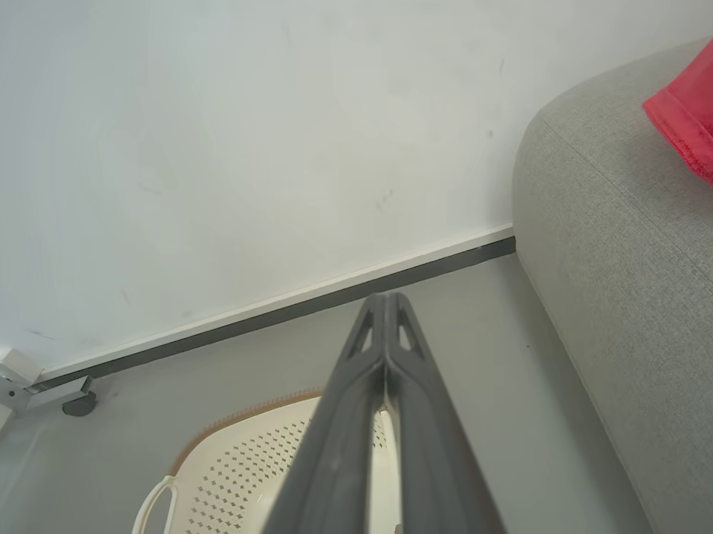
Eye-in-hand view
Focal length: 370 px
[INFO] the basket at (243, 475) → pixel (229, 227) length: 394 millimeters
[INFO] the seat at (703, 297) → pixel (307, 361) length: 618 millimeters
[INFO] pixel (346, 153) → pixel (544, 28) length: 328 millimeters
